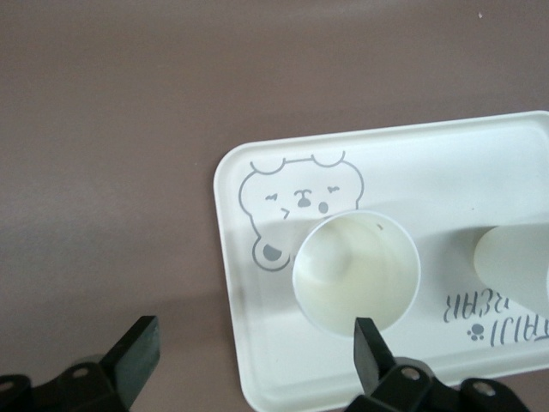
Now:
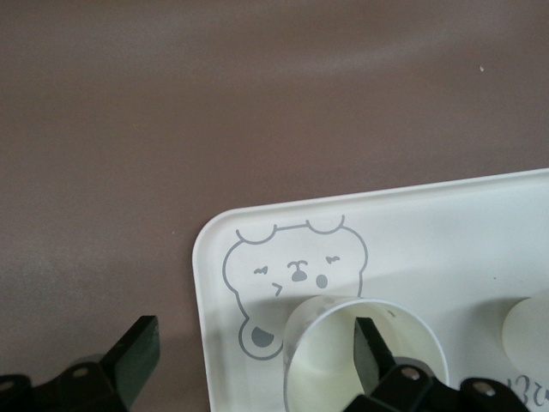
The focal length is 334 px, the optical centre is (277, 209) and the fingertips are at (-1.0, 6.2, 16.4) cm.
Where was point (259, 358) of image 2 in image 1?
[269, 270]
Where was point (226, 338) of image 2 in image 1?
[242, 254]
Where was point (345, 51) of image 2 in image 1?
out of view
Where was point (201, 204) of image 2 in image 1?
[219, 138]
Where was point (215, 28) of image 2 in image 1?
out of view
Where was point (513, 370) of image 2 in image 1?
[480, 285]
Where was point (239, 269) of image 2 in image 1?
[253, 195]
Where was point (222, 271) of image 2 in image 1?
[238, 197]
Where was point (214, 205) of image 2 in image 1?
[231, 139]
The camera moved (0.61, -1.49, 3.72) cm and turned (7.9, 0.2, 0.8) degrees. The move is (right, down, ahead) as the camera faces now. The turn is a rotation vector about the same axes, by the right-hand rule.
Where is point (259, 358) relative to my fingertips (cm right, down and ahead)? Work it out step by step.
Match in image 1: (269, 270)
Lens distortion: small
With the camera's turn undone = (269, 270) rotated by (-7.9, -0.2, -0.8) degrees = (269, 319)
Shift in y = 319 - 358 = -39 px
Pixels from centre = 319 - 209 = 110 px
Depth = (focal length * move down - pixels from centre * move ahead) / shift = (334 * (-1.49) - 110 * 3.72) / (-39) = (-497.66 - 409.2) / (-39) = -906.86 / (-39) = 23.3 cm
Right of the camera = (x - centre x) * depth / focal length = (259 - 277) * 23.3 / 334 = -1.3 cm
Down from the camera = (y - centre y) * depth / focal length = (358 - 209) * 23.3 / 334 = 10.4 cm
Offset = (right, down, depth) - fingertips = (-1.3, 10.4, 23.3) - (-1.0, 6.2, 16.4) = (-0.3, 4.2, 6.9) cm
Between the fingers? no
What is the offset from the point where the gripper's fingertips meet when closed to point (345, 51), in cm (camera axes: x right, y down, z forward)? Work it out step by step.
Match in image 1: out of view, so can't triangulate
Depth by eye: about 25.8 cm
Right of the camera: about 5.3 cm
Down from the camera: about -12.4 cm
Offset = (right, down, depth) - fingertips = (5.3, -12.4, 25.8) - (-1.0, 6.2, 16.4) = (6.3, -18.6, 9.4) cm
Between the fingers? no
